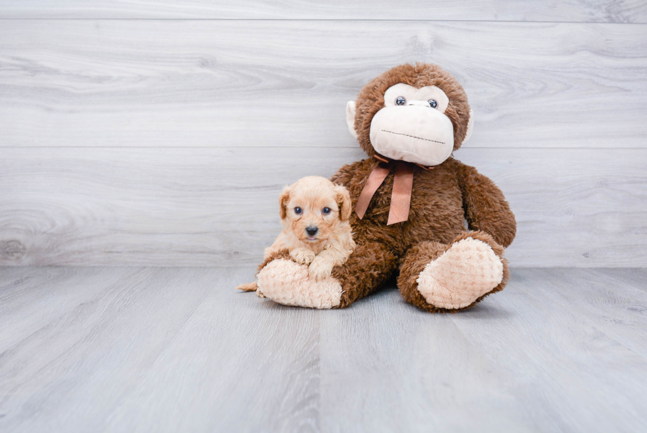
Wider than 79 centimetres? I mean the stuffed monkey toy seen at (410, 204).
Nope.

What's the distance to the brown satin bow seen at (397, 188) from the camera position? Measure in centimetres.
The camera is 107.4 centimetres from the brown satin bow seen at (397, 188).

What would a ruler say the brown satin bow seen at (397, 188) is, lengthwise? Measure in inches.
Approximately 5.4 inches.

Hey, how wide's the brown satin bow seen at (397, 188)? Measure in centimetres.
The brown satin bow seen at (397, 188): about 9.2 centimetres.

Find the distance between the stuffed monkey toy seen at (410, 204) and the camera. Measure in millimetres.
That's 1082 millimetres.

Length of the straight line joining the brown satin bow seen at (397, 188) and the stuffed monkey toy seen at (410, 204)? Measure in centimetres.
It's about 3.9 centimetres.

